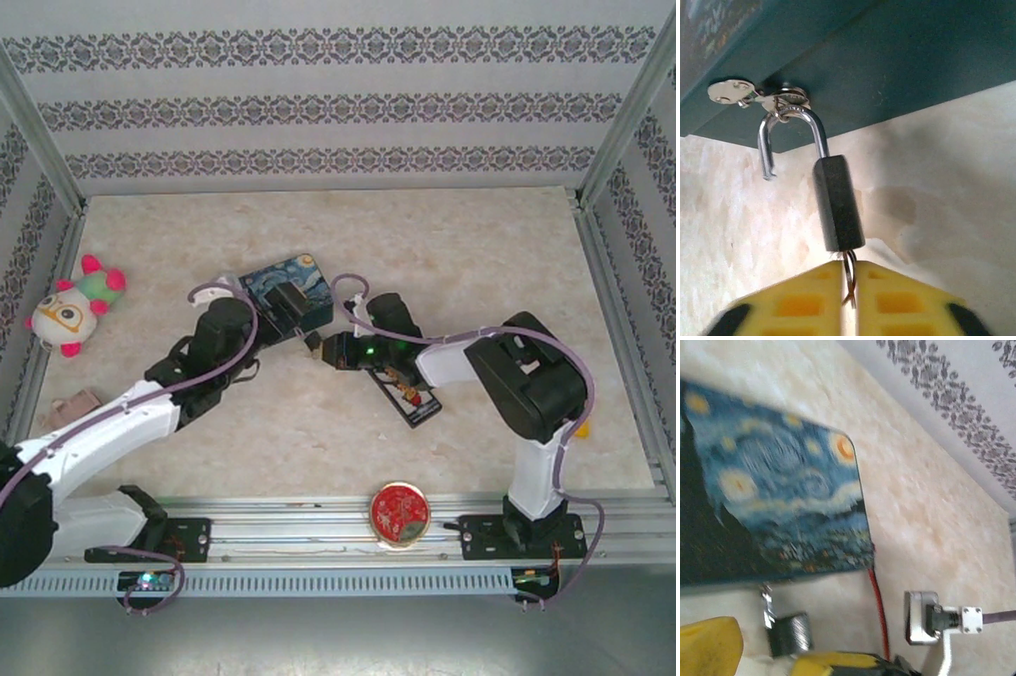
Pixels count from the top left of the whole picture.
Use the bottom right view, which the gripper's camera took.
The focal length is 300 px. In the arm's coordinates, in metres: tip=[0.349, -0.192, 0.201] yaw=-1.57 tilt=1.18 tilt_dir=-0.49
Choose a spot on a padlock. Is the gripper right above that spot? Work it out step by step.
Padlock: pixel (789, 632)
Spot straight below the gripper: (683, 659)
Offset right in the image ≈ 0.053 m
Offset up in the image ≈ 0.020 m
Image right, in the arm's axes = (cos(yaw), sin(yaw)) = (cos(-1.57), sin(-1.57)) = (0.001, -1.000)
Image up, in the arm's axes = (-sin(yaw), cos(yaw)) = (1.000, 0.001)
Move = offset right × image right + offset up × image up = 0.053 × (0.001, -1.000) + 0.020 × (1.000, 0.001) = (0.020, -0.053) m
Target = tip + move = (0.349, -0.192) + (0.020, -0.053) = (0.369, -0.245) m
Distance to move = √(0.020² + (-0.053)²) = 0.057 m
Lined up (within 0.02 m)? 0.057 ≥ 0.02, so no
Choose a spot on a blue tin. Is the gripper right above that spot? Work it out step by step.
Blue tin: pixel (749, 493)
Spot straight below the gripper: (683, 659)
Offset right in the image ≈ -0.015 m (measured parallel to the ground, though from here the point appears right of the landing spot)
Offset up in the image ≈ 0.094 m
Image right, in the arm's axes = (cos(yaw), sin(yaw)) = (cos(-1.57), sin(-1.57)) = (0.001, -1.000)
Image up, in the arm's axes = (-sin(yaw), cos(yaw)) = (1.000, 0.001)
Move = offset right × image right + offset up × image up = -0.015 × (0.001, -1.000) + 0.094 × (1.000, 0.001) = (0.094, 0.015) m
Target = tip + move = (0.349, -0.192) + (0.094, 0.015) = (0.443, -0.177) m
Distance to move = √(0.094² + 0.015²) = 0.095 m
Lined up (within 0.02 m)? 0.095 ≥ 0.02, so no
